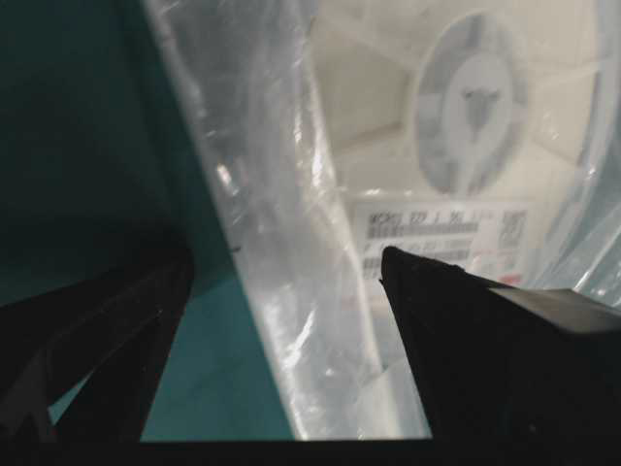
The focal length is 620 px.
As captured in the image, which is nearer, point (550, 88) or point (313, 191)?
point (313, 191)

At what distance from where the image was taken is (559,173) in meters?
0.24

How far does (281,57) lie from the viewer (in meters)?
0.15

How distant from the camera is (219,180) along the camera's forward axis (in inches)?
5.87

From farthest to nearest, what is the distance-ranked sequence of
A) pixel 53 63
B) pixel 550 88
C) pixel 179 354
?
pixel 550 88
pixel 179 354
pixel 53 63

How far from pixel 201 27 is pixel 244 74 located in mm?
15

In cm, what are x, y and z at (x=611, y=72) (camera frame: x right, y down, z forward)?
(12.5, -6.3, 24.6)

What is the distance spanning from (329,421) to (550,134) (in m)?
0.13

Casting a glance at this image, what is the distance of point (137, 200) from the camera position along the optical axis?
0.452ft

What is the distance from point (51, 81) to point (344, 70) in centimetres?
7.5

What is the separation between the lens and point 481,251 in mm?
221

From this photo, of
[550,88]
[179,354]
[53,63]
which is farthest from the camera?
[550,88]

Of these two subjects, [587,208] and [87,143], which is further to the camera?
[587,208]

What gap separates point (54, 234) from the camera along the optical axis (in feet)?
0.42

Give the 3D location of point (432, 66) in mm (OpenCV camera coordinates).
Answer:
(39, -48, 182)

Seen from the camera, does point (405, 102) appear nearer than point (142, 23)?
No

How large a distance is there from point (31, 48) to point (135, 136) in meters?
0.03

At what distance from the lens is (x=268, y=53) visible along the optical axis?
14.7 centimetres

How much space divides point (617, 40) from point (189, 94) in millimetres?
189

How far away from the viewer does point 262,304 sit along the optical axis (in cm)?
16.7

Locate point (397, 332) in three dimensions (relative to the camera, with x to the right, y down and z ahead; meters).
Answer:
(0.032, 0.034, 0.202)

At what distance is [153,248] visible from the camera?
0.465 ft

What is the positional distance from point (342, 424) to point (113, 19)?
0.448 feet
